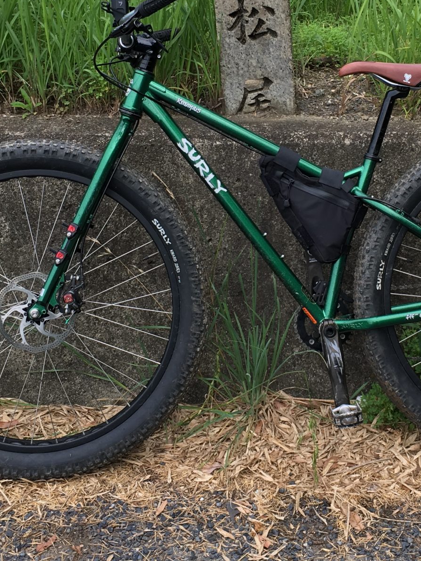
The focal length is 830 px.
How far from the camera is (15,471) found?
2.64m

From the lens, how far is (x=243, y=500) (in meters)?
2.56

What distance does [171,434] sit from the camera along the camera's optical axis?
282 cm

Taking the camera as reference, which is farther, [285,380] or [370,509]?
[285,380]

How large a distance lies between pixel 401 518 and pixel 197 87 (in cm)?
158

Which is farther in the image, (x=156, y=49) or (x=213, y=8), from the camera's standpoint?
(x=213, y=8)

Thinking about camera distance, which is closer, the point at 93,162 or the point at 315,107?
the point at 93,162

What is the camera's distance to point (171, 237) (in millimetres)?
2519

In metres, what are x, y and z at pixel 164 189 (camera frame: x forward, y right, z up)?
(2.81, -0.15, 0.31)

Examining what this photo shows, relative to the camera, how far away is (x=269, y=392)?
2.94 meters

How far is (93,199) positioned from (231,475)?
949mm

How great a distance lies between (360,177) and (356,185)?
0.09 ft

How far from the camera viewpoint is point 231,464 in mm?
2689

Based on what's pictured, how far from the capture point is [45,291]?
8.15 ft

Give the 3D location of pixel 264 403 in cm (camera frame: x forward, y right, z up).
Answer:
(289, 19, -41)

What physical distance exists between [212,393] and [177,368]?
1.20 feet

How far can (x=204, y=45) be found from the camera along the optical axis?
9.58 feet

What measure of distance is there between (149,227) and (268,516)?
91 cm

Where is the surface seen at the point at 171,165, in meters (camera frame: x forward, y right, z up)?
(2.78, -0.13, 0.39)

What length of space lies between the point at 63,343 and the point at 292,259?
818 millimetres

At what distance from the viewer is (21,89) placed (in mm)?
2964
